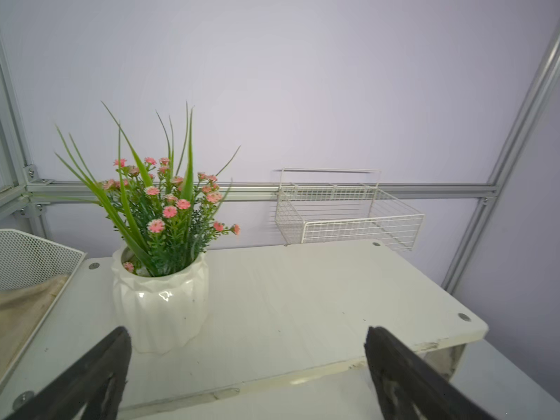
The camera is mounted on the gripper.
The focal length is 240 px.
the spot at pixel (526, 67) depth: 0.662 m
closest to lens, the spot at pixel (22, 89) or the spot at pixel (68, 230): The spot at pixel (22, 89)
the spot at pixel (40, 247) observed depth: 0.294 m
the spot at pixel (526, 67) distance from the spot at pixel (222, 86): 0.766 m
camera proximity the spot at pixel (189, 382) vs the spot at pixel (222, 86): The spot at pixel (189, 382)
